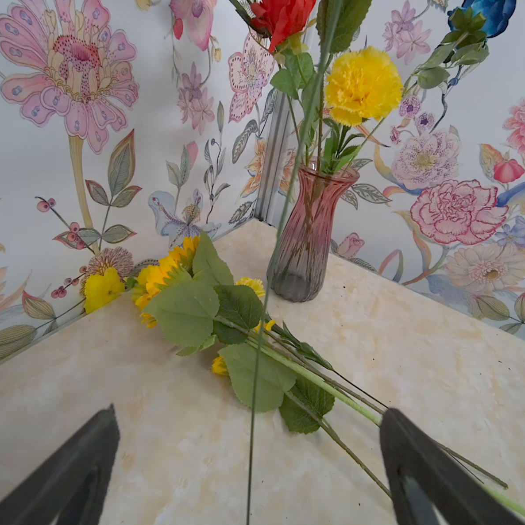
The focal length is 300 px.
Give the along-axis distance from the fingertip plane to the yellow pompom. Roughly is fine.
0.24 m.
Please say if the yellow pompom is on the left or right of the tool.
Right.
